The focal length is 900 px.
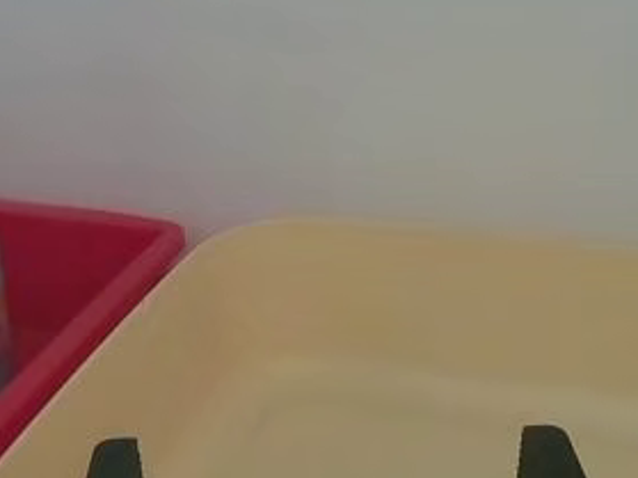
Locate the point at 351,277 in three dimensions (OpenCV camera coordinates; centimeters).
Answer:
(1.4, 1.7, 39.8)

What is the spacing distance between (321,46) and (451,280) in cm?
11.5

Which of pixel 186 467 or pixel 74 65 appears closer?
pixel 186 467

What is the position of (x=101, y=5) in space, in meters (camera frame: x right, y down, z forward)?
(-0.100, -0.107, 0.413)

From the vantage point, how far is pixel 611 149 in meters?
0.372

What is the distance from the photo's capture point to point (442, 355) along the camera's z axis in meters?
0.401

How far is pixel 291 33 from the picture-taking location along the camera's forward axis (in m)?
0.392

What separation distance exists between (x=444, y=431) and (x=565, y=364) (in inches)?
2.36

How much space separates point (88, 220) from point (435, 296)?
0.557 feet

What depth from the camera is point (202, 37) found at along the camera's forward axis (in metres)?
0.405

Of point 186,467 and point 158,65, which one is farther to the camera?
point 158,65

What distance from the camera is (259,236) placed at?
40.1 cm

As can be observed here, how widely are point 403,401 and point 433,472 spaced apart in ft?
0.156

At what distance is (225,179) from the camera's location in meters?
0.433

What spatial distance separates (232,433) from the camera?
378 mm

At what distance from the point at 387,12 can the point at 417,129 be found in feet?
0.168

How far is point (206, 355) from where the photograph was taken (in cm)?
38.2

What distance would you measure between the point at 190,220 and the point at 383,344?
11.6cm

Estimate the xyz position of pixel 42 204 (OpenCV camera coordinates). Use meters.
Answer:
(-0.145, -0.018, 0.467)

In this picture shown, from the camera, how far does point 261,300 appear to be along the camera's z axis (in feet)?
1.348
